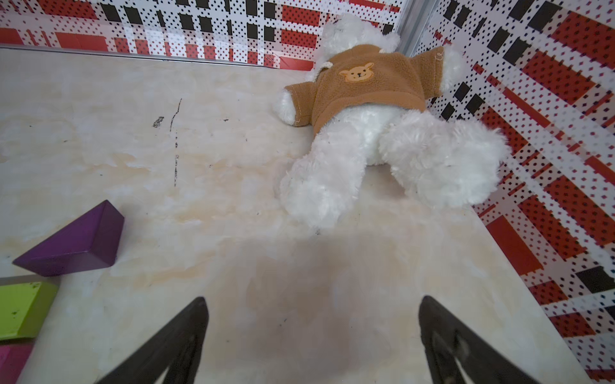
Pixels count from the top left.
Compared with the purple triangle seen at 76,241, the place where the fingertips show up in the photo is lower.
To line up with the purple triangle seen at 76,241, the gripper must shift left.
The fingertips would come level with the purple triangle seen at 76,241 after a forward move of 5.4 cm.
